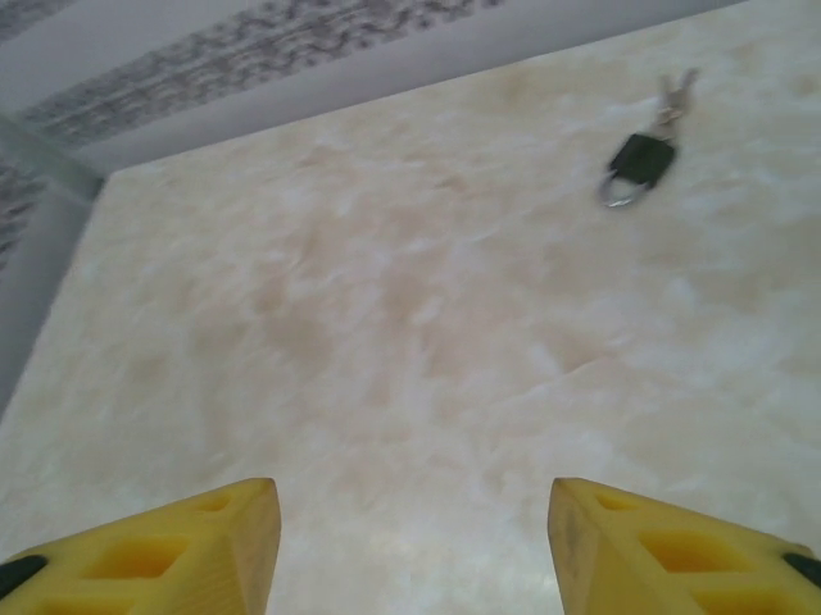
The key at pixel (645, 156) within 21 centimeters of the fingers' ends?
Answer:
No
